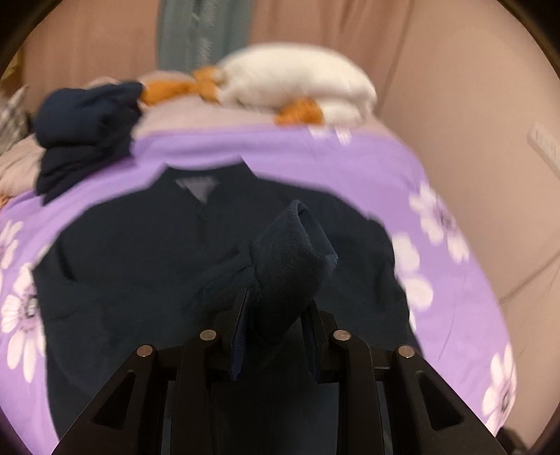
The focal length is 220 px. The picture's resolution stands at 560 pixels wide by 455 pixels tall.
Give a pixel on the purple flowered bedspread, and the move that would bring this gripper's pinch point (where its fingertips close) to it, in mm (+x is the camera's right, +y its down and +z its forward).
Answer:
[455, 280], offset (355, 46, 191)

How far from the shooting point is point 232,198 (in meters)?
0.35

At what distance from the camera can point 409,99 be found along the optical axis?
864 mm

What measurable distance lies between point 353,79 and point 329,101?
9.8 cm

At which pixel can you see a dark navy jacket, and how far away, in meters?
[140,266], 0.237 meters

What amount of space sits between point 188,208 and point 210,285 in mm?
149

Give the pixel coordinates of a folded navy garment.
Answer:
[84,130]

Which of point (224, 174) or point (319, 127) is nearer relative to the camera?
point (224, 174)

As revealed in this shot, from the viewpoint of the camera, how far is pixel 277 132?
453 millimetres

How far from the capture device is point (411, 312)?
10.83 inches

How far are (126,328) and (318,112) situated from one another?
60.0cm

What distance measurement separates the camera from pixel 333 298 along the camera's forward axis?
255mm

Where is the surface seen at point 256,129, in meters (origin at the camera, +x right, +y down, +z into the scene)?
(-0.050, -0.250, 0.440)

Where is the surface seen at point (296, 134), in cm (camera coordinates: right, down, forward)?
(4.1, -25.0, 46.5)

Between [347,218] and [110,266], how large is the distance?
0.36 m

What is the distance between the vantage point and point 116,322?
0.18m

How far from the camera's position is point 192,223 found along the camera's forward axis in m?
0.31

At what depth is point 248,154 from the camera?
0.45 m

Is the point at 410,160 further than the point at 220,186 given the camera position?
Yes
